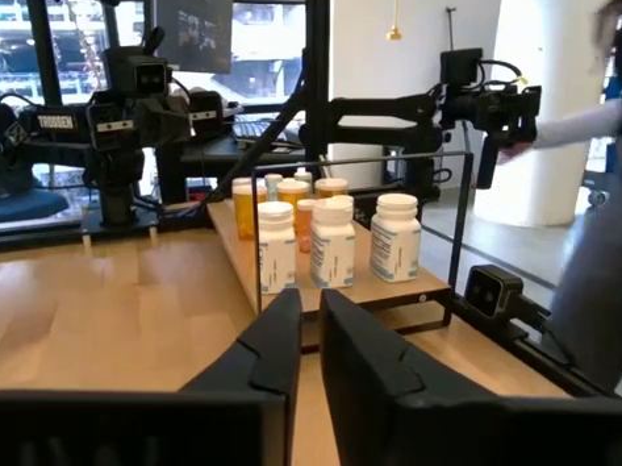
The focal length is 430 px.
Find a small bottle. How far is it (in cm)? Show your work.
Location: (334, 234)
Opposite edges: (312, 242), (354, 242)
Size in the image = 354 - 312 = 42 px
Actual size ≈ 4.1 cm
Depth = focal length * actual size / size in the image = 430 * 4.1 / 42 = 42.0 cm
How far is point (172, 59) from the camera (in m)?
1.060
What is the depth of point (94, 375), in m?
0.383
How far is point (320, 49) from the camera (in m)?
0.743
